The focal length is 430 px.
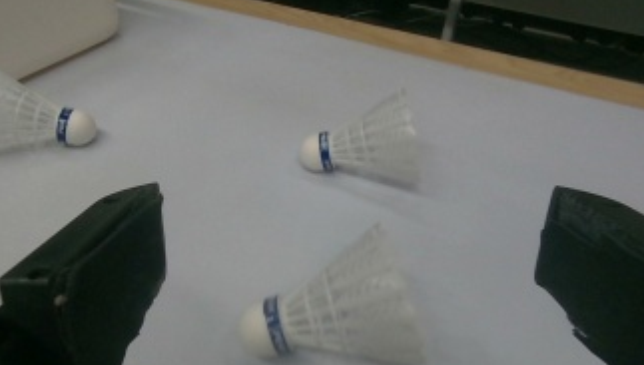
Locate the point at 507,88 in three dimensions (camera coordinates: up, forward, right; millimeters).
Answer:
(87, 405, 171)

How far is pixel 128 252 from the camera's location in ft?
0.244

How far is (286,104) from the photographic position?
368 mm

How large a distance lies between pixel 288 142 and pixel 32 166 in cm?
18.1

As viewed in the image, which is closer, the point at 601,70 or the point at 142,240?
the point at 142,240

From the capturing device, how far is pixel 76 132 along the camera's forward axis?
301 mm

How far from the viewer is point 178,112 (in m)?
0.352

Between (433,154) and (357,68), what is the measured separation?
0.139m

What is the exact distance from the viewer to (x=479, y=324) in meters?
0.224

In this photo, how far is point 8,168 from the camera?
29.2 cm

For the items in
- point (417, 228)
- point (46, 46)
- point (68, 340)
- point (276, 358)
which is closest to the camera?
point (68, 340)

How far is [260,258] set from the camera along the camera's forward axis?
24.8cm

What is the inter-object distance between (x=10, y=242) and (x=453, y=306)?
0.254m

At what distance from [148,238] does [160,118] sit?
0.287 meters

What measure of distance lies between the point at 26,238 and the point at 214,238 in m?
0.111

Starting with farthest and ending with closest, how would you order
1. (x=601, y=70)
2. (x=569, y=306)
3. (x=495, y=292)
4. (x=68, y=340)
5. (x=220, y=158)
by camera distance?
(x=601, y=70) → (x=220, y=158) → (x=495, y=292) → (x=569, y=306) → (x=68, y=340)

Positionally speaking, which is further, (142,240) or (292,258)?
(292,258)

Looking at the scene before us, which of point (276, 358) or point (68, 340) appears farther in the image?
point (276, 358)

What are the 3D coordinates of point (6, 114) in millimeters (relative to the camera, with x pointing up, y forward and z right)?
(45, 280, -210)

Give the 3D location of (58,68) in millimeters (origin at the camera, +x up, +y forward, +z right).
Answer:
(107, 397, -248)

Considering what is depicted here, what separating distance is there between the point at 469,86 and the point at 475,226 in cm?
17.9

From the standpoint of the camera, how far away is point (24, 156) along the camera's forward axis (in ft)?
0.993

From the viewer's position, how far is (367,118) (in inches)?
11.14
